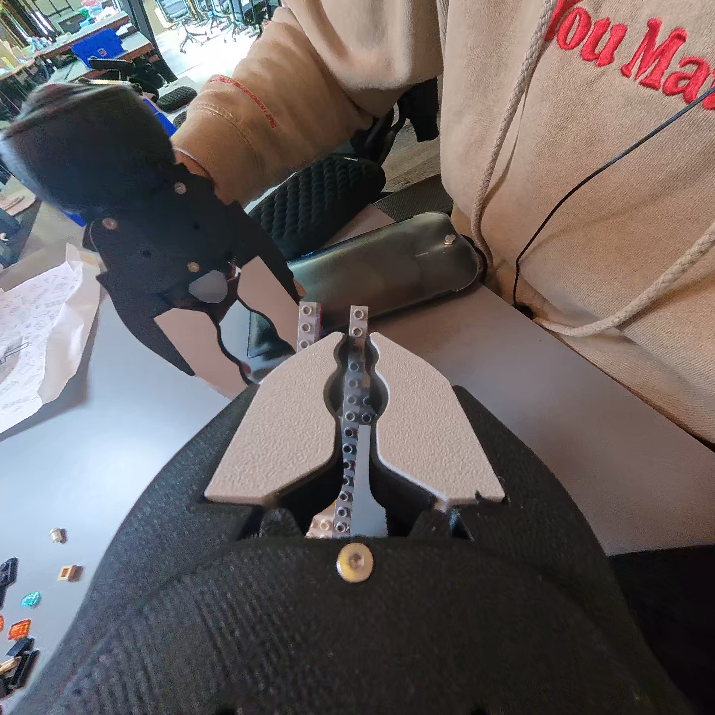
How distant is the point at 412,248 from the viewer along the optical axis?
10.75 inches

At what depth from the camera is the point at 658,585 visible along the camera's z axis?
0.124 m

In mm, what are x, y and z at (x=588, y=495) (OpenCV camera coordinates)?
(121, 73, 158)

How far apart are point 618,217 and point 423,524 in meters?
0.181

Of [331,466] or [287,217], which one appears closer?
[331,466]

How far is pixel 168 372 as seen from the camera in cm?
28.4

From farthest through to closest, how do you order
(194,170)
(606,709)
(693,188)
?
1. (194,170)
2. (693,188)
3. (606,709)

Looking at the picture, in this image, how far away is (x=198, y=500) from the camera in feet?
0.207

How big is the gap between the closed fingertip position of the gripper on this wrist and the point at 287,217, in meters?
0.259

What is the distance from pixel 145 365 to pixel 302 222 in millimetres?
218

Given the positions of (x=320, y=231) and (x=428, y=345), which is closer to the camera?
(x=428, y=345)

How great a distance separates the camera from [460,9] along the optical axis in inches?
7.04

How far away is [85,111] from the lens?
0.086 meters

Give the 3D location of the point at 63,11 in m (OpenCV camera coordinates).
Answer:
(-3.685, -4.333, 3.756)

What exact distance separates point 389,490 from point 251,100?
1.046 feet

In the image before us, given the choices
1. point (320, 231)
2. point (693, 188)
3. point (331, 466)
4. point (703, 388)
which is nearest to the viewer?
point (331, 466)

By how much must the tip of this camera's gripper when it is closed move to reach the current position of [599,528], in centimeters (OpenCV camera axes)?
(12.1, 9.4, 0.5)

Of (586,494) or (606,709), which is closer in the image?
(606,709)

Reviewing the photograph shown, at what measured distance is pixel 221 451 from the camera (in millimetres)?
73

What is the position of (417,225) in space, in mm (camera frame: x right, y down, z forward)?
(58, -126, 287)

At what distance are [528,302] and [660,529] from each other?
0.504 feet

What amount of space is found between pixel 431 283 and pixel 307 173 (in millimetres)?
255

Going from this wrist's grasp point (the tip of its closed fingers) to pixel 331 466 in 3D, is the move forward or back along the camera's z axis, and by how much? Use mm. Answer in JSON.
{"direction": "back", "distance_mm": 74}

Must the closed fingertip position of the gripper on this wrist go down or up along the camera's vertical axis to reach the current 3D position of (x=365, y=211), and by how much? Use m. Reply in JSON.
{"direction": "up", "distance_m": 0.159}

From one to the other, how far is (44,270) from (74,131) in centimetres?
57.9

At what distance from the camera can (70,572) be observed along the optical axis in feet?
0.650

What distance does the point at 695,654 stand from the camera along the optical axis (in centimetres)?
11.0
